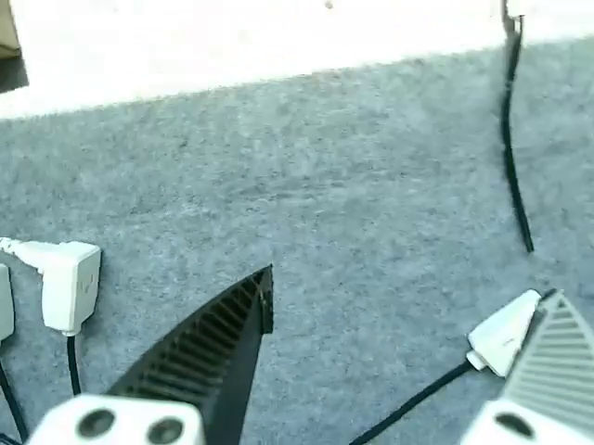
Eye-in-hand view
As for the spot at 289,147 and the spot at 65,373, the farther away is the spot at 65,373.
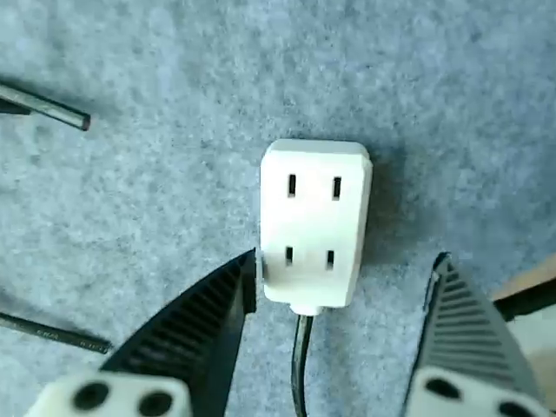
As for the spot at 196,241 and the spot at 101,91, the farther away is the spot at 196,241.
